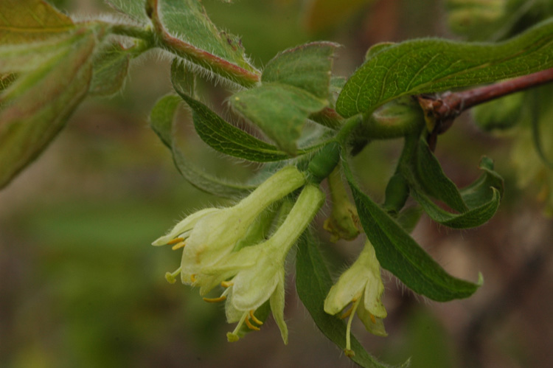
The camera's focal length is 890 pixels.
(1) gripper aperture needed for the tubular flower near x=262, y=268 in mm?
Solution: 7 mm.
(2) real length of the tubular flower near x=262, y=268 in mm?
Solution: 20 mm.
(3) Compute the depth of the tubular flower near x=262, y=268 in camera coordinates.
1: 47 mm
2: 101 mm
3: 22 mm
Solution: 2
